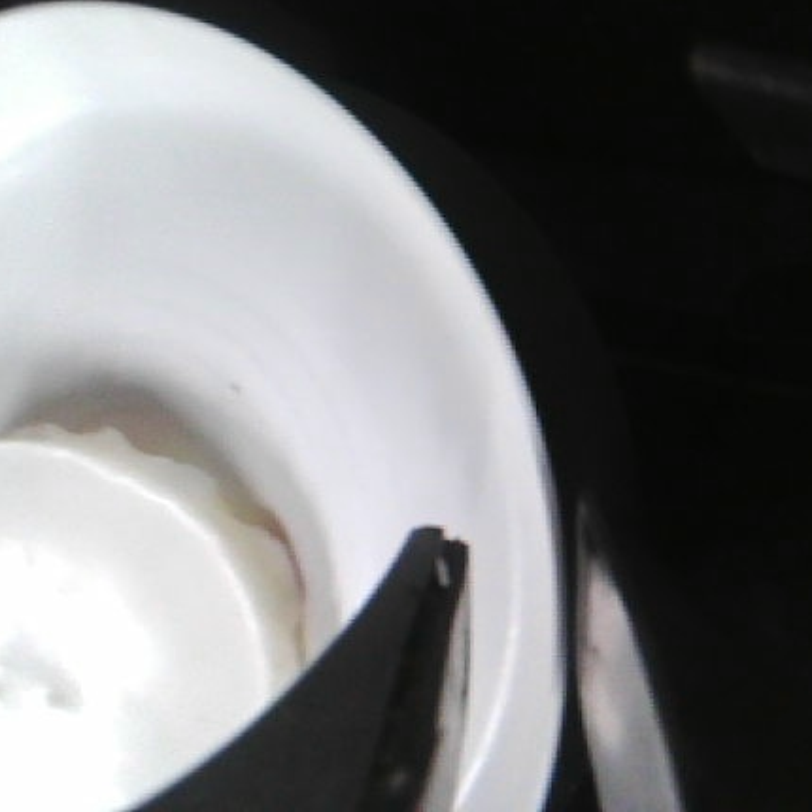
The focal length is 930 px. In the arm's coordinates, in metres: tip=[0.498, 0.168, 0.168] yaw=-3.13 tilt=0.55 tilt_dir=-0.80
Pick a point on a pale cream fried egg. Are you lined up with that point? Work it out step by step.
Pale cream fried egg: at (74, 614)
Spot straight below the gripper: (611, 537)
Error right in the image: about -0.101 m
Error up in the image: about -0.016 m
Image right, in the arm's axes = (cos(yaw), sin(yaw)) = (cos(-3.13), sin(-3.13)) = (-1.000, -0.012)
Image up, in the arm's axes = (-sin(yaw), cos(yaw)) = (0.012, -1.000)
Move = error right * image right + error up * image up = -0.101 * (-1.000, -0.012) + (-0.016) * (0.012, -1.000) = (0.101, 0.017) m
Target = tip + move = (0.498, 0.168) + (0.101, 0.017) = (0.599, 0.185) m
Distance to move = sqrt(0.101^2 + 0.017^2) = 0.102 m
Lined up (within 0.02 m)? 0.102 >= 0.02, so no
